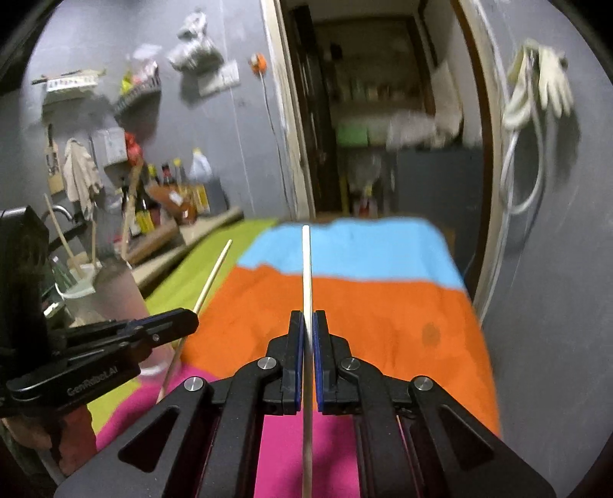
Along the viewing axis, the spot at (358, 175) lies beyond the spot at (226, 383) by 179 cm.
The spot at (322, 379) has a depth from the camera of 8 cm.
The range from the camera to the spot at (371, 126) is 168 cm.
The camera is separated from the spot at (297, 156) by 72 cm.
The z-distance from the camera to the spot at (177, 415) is 5 cm.
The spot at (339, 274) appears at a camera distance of 34 cm.
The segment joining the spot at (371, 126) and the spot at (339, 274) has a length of 180 cm.
